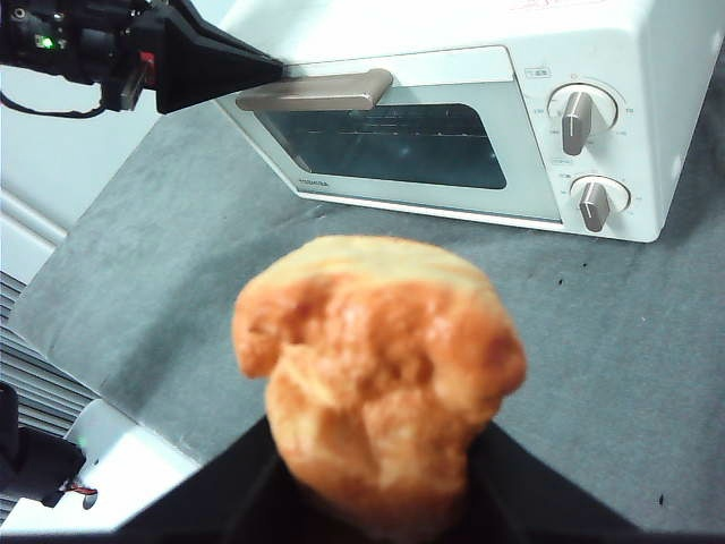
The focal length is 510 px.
the golden-brown bread at (381, 362) distance from lens (centimeters) ... 7.5
further back: the oven at (634, 67) or the surface at (47, 145) ... surface at (47, 145)
point-to-point distance the oven at (634, 67)–the golden-brown bread at (381, 362) (centimeters) ... 23.7
the surface at (708, 43) depth from viewpoint (centimeters) ... 36.9
farther from camera (the surface at (112, 462) vs the surface at (514, 156)) ... surface at (112, 462)
depth of the surface at (118, 212) (centimeters) ... 79.3
depth of the surface at (429, 56) (centimeters) ... 30.1
the surface at (708, 43) to the surface at (47, 145) straight line (centimeters) ... 144.5
